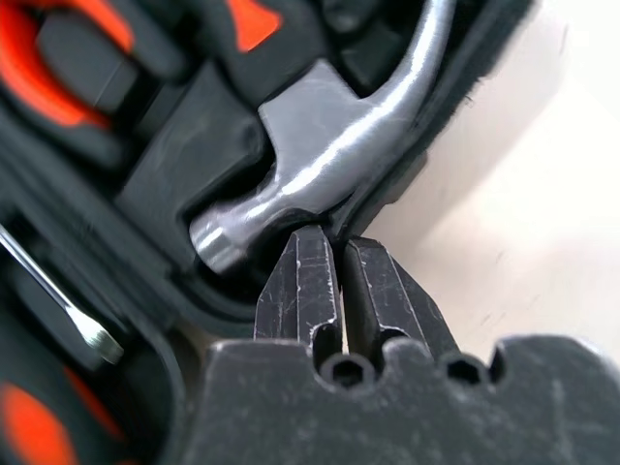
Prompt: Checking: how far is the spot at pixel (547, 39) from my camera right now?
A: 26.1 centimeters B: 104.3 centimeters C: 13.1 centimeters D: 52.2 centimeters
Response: C

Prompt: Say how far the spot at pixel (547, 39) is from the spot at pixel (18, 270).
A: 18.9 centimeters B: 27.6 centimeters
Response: A

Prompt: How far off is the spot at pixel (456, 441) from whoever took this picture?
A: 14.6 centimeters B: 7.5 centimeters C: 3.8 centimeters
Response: C

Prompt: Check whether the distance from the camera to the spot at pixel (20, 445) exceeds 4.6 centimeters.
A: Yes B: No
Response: A

